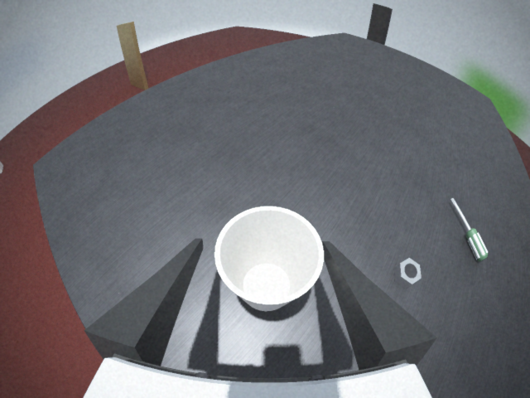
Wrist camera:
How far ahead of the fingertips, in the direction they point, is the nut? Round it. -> 1 inch.
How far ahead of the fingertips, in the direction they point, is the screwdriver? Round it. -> 2 inches.
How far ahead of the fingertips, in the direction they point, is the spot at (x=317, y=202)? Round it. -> 4 inches.
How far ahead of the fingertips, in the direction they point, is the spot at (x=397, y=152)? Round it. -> 8 inches.
